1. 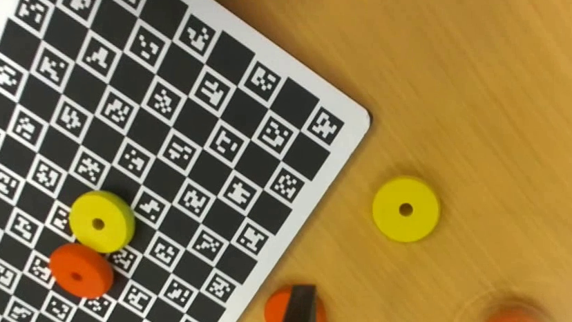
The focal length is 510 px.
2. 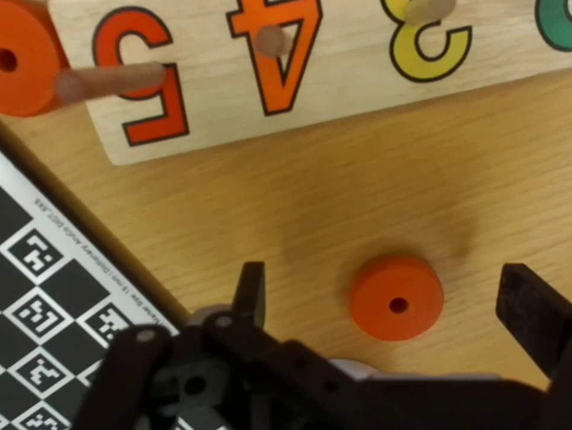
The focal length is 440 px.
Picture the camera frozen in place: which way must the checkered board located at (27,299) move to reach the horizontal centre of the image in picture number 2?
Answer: Right
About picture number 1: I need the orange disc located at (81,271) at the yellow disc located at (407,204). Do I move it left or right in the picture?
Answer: Right
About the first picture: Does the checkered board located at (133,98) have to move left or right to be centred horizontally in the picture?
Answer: Right
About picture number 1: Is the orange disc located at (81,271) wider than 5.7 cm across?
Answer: No
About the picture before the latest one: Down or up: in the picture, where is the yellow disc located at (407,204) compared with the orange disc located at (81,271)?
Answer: Up
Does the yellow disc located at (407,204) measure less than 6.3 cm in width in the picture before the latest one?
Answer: Yes
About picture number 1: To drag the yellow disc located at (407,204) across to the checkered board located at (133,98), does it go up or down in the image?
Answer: Up
